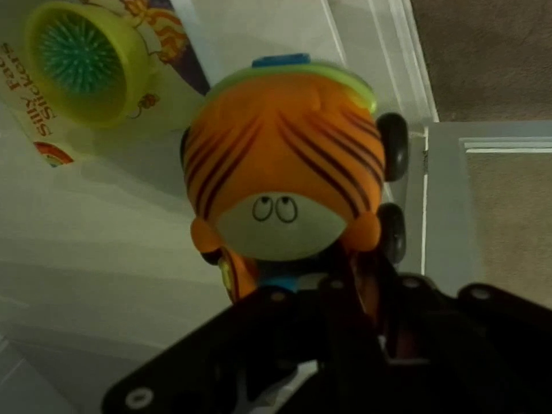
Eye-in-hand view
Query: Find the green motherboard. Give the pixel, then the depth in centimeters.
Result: Not in this picture.
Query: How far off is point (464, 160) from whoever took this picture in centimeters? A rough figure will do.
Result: 66 cm.
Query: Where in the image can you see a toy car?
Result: (283, 155)
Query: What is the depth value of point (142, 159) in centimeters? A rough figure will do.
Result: 27 cm.
